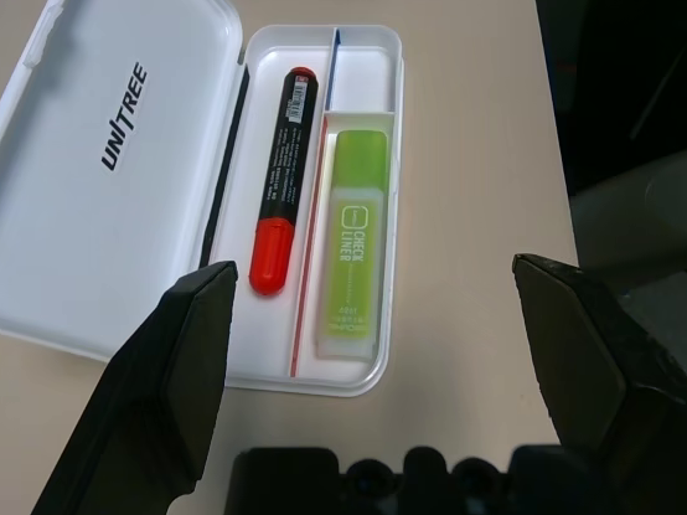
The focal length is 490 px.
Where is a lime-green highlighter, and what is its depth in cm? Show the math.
Pixel: (347, 330)
Edges: (328, 242), (384, 246)
Size in pixels = √((384 − 328)² + (246 − 242)²) = 56 px
Real size ≈ 2.5 cm
Distance from the camera = focal length × real size / size in pixels = 490 × 2.5 / 56 = 21.9 cm
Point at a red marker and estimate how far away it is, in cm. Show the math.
Pixel: (298, 99)
Edges: (267, 178), (301, 184)
Size in pixels = √((301 − 267)² + (184 − 178)²) = 35 px
Real size ≈ 1.6 cm
Distance from the camera = focal length × real size / size in pixels = 490 × 1.6 / 35 = 22.4 cm
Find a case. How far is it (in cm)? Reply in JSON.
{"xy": [72, 225], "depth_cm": 17.5}
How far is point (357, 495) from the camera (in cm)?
6.2
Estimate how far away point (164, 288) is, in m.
0.206
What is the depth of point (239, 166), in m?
0.243
